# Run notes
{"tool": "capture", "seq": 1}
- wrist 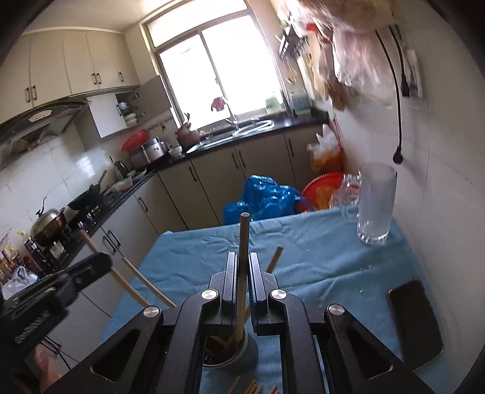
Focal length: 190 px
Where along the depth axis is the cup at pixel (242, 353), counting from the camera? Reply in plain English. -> The camera's distance to the cup at pixel (242, 353) comes out to 0.164 m.
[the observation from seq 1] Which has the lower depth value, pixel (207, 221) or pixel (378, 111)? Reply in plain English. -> Out of pixel (207, 221) and pixel (378, 111), closest to the camera is pixel (378, 111).
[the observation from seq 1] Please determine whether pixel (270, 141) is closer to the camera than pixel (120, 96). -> Yes
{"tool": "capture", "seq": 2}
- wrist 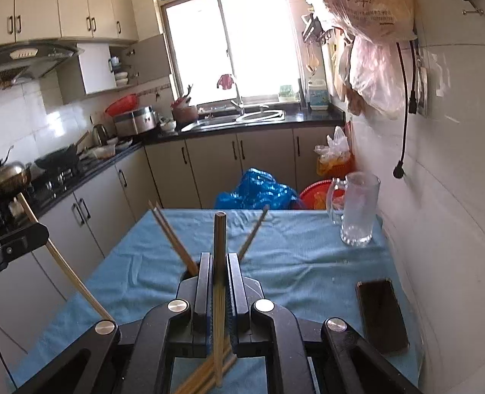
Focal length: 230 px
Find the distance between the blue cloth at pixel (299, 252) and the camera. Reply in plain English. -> In camera coordinates, the blue cloth at pixel (299, 252) has a depth of 0.502 m.
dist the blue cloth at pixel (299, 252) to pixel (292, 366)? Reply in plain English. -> distance from the blue cloth at pixel (299, 252) to pixel (292, 366) is roughly 0.469 m
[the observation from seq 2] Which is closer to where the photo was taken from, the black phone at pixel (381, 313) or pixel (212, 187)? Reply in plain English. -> Checking the black phone at pixel (381, 313) against pixel (212, 187), the one with less depth is the black phone at pixel (381, 313).
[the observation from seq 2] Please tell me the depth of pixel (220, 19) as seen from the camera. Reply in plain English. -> The camera is separated from pixel (220, 19) by 1.615 m.
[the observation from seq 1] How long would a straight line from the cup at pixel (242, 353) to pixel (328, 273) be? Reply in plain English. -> The direct distance between the cup at pixel (242, 353) and pixel (328, 273) works out to 0.219 m.
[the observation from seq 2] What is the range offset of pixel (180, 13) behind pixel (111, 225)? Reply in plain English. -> Subtracting the depth of pixel (111, 225) from that of pixel (180, 13) gives 0.331 m.
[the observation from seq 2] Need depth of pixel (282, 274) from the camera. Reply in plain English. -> In camera coordinates, pixel (282, 274) has a depth of 0.450 m.
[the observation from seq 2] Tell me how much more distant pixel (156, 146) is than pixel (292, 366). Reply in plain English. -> Pixel (156, 146) is farther from the camera than pixel (292, 366) by 1.564 m.
